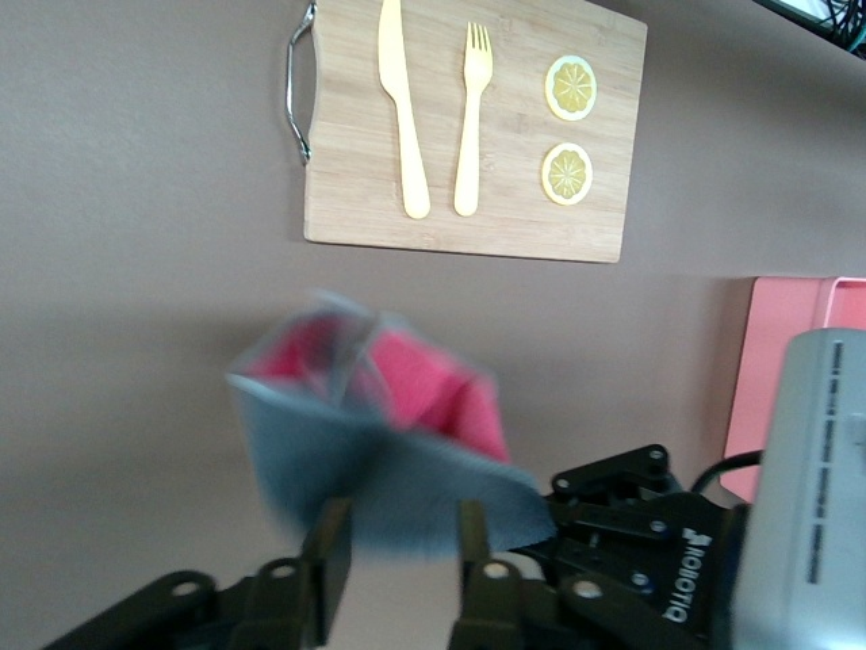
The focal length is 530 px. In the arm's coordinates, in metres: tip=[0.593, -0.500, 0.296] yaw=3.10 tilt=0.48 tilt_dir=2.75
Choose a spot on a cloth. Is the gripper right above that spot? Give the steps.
Cloth: at (372, 434)
Where the gripper would land: (390, 510)
Gap right in the picture ≈ -0.003 m
Gap up in the picture ≈ 0.025 m
Picture right, in the arm's axes = (cos(yaw), sin(yaw)) = (cos(3.10), sin(3.10)) = (-0.999, 0.042)
Picture up, in the arm's axes = (-sin(yaw), cos(yaw)) = (-0.042, -0.999)
Move = gap right × picture right + gap up × picture up = -0.003 × (-0.999, 0.042) + 0.025 × (-0.042, -0.999) = (0.002, -0.025) m
Goal = tip + move = (0.593, -0.500) + (0.002, -0.025) = (0.595, -0.525) m
Length of the move = √(0.002² + (-0.025)²) = 0.025 m
Lined up (within 0.02 m)? 0.025 ≥ 0.02, so no
